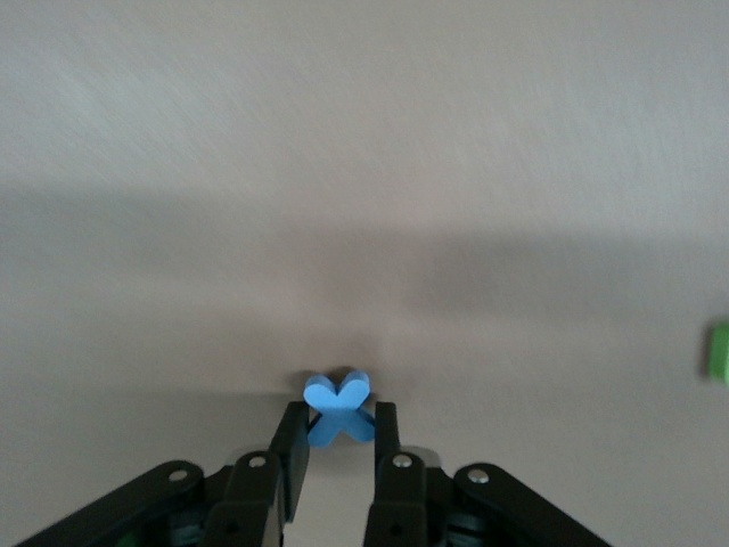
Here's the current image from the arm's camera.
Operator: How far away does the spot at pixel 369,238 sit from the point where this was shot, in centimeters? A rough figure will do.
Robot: It's 15 centimeters away.
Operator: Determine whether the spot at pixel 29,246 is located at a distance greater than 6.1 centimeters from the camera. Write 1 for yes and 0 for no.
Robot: 1
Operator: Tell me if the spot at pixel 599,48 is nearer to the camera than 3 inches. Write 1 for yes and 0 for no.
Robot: 0
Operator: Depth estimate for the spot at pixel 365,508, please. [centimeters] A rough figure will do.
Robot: 17 centimeters, roughly.
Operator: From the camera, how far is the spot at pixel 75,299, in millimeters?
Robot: Roughly 153 millimeters.
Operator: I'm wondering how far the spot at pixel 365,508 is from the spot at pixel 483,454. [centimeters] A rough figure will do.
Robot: Around 5 centimeters.
